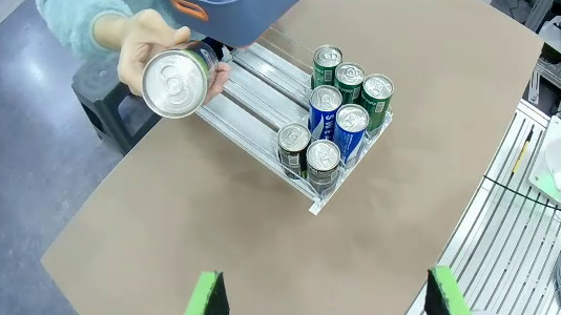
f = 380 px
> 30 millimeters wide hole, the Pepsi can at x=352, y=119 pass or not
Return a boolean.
False
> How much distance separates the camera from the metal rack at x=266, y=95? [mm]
It's roughly 758 millimeters from the lens.
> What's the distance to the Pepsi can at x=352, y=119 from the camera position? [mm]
Roughly 584 millimeters from the viewpoint.
